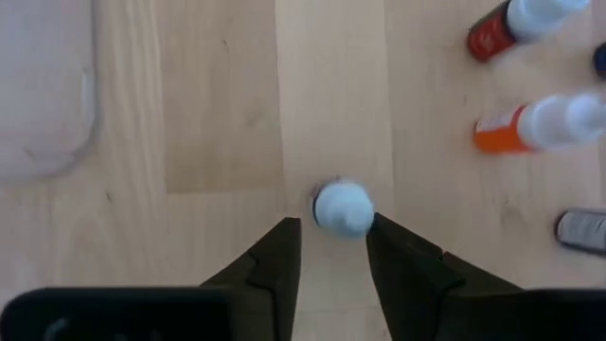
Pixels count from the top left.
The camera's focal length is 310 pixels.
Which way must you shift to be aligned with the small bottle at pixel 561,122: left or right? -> Right
